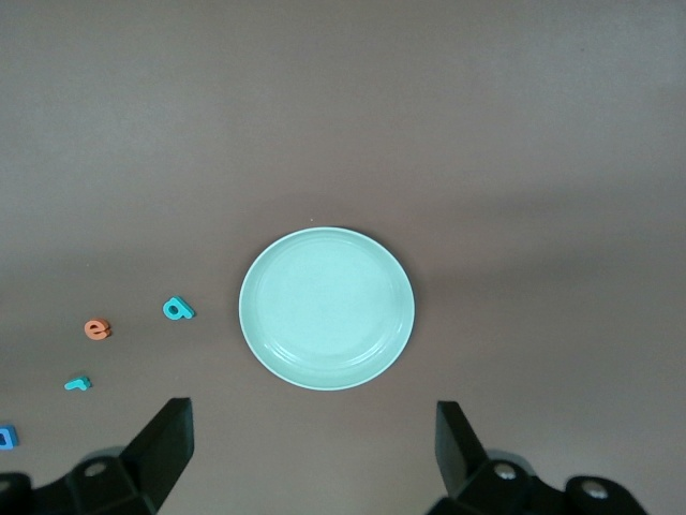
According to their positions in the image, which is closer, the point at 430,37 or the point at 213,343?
the point at 430,37

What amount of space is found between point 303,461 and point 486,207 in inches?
15.82

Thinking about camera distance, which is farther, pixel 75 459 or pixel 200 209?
pixel 75 459

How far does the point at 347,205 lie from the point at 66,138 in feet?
1.017

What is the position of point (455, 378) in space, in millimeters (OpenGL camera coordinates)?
(137, -149, -519)

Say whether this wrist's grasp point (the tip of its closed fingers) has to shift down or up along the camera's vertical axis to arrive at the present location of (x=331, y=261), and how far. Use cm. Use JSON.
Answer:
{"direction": "up", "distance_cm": 5.7}

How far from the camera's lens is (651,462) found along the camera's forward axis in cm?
55.3

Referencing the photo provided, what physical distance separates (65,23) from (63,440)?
50.2 cm

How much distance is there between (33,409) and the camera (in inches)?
20.83

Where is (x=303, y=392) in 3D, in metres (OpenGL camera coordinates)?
(-0.053, -0.168, -0.524)

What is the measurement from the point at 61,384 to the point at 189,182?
1.030 feet

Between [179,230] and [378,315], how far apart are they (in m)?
0.250

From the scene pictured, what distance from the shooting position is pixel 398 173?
0.452m

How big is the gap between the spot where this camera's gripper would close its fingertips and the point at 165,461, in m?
0.058

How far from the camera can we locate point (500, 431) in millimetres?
540

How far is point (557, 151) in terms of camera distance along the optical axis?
447mm

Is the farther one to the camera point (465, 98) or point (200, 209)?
point (200, 209)

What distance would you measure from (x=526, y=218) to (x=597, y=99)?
14.1cm

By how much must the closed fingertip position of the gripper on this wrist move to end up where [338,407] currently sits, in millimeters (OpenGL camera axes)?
(1, -130, -367)

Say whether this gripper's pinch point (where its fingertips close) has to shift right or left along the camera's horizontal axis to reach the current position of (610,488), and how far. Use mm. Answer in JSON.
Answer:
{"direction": "right", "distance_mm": 71}

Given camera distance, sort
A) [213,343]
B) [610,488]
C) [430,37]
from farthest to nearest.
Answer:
[213,343]
[430,37]
[610,488]

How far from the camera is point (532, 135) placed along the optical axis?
0.442 m

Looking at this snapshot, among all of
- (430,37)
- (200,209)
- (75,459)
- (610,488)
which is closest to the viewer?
(610,488)

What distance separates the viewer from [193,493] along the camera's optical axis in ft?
1.858

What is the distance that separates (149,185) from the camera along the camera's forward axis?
1.491ft

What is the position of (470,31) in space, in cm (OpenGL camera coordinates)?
(12.5, 22.9, -41.5)

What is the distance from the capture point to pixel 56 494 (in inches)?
4.00
